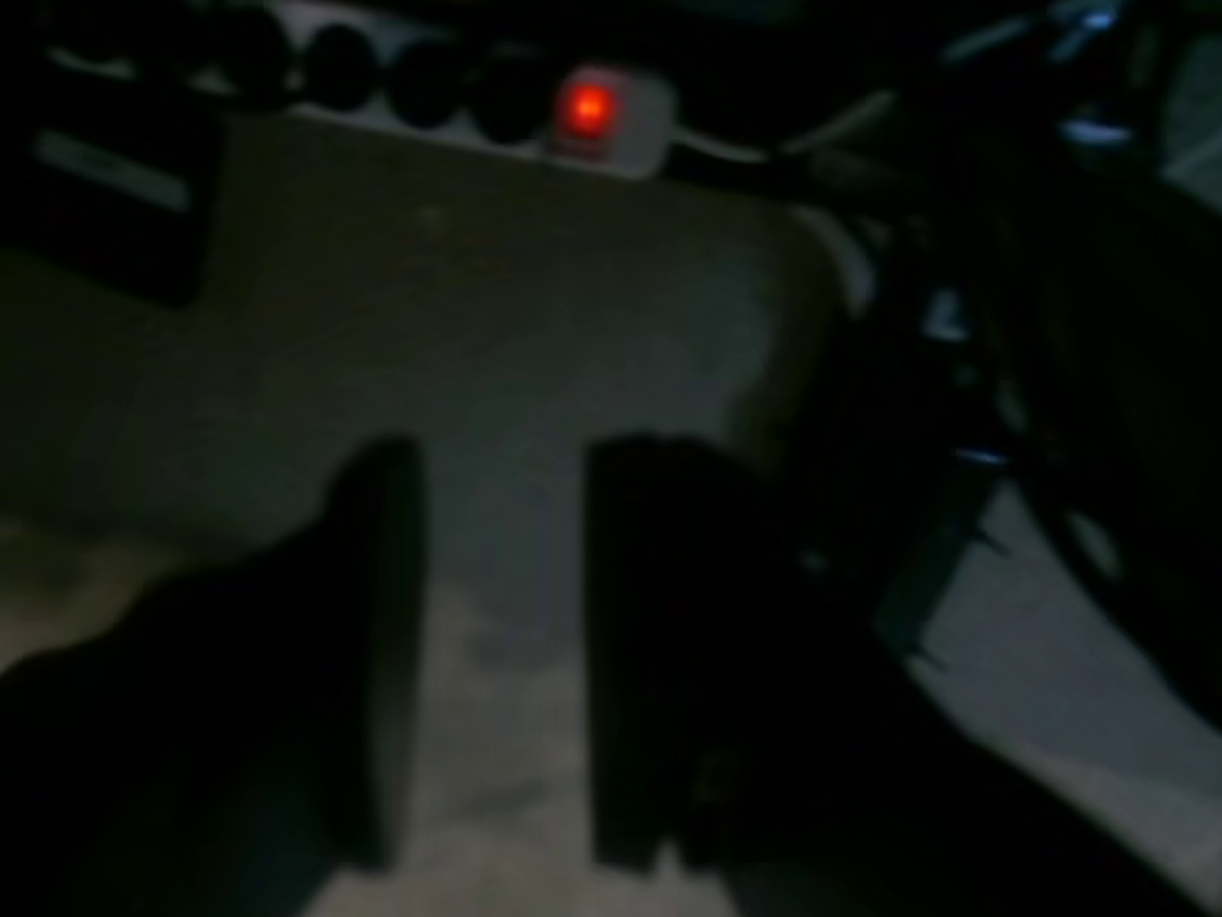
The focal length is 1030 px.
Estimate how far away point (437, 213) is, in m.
0.556
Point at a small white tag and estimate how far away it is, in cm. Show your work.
Position in the image: (74, 155)
Endpoints: (36, 141), (191, 200)
Size in the image = √((191 − 36)² + (200 − 141)²) = 166 px
Real size ≈ 8.5 cm
Distance from the camera = focal length × real size ÷ size in the image = 1030 × 8.5 ÷ 166 = 52.7 cm
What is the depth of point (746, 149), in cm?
46.0
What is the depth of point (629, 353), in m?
0.582
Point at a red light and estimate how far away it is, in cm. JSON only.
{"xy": [592, 102], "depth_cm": 44.1}
